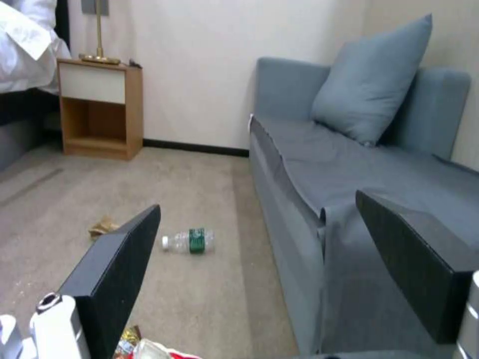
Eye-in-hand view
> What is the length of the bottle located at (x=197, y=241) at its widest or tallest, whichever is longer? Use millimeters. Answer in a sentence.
The maximum extent of the bottle located at (x=197, y=241) is roughly 180 millimeters.
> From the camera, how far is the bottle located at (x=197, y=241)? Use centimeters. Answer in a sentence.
The range from the camera to the bottle located at (x=197, y=241) is 85.9 centimeters.
